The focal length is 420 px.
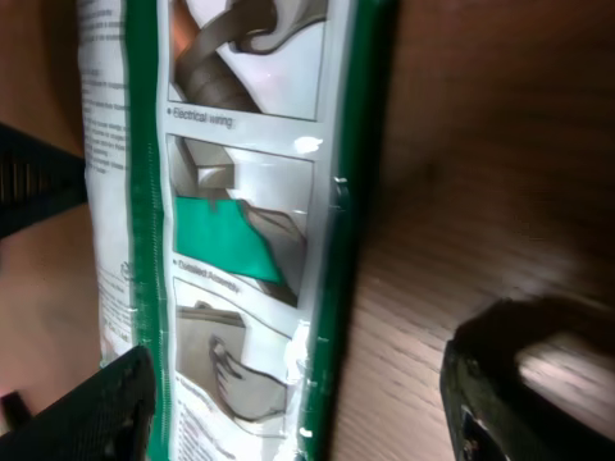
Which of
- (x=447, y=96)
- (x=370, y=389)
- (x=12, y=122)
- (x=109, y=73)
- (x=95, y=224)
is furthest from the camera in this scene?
(x=12, y=122)

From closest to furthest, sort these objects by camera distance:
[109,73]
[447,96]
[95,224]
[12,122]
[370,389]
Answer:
[447,96] → [370,389] → [109,73] → [95,224] → [12,122]

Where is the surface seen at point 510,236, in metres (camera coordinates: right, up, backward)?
(0.040, -0.001, -0.082)

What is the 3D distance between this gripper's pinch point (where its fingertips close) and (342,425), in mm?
40

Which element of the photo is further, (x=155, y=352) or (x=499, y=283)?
(x=155, y=352)

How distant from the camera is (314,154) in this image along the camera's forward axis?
0.318 ft

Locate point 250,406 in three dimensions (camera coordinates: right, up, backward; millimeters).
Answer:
(-18, -55, -128)

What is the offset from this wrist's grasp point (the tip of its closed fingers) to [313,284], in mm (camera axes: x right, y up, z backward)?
(5, 21, -12)

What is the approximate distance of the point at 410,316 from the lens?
0.332 feet

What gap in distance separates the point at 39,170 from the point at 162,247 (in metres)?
0.072

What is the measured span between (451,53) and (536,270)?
1.79 inches

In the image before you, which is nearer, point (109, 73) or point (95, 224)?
point (109, 73)

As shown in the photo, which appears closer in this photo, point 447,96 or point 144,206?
point 447,96

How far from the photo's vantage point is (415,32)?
85mm

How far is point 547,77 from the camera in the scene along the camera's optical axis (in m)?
0.073

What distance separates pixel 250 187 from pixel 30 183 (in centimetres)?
11.1

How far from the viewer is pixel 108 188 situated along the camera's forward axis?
0.510 feet

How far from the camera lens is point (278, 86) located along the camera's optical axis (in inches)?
3.84

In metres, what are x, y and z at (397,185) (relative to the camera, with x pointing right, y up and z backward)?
(0.021, 0.010, -0.096)

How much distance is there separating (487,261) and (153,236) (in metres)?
0.106

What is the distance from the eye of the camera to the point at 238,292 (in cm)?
12.3

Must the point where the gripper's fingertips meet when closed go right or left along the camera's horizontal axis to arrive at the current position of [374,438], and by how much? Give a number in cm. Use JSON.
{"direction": "right", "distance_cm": 2.2}

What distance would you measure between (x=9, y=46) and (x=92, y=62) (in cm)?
13.5

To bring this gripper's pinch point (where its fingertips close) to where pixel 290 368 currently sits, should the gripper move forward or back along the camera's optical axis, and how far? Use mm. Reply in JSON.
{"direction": "forward", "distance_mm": 21}

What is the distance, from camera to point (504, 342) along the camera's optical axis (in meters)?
0.088

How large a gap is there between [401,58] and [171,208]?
0.272ft

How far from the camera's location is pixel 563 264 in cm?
7.8
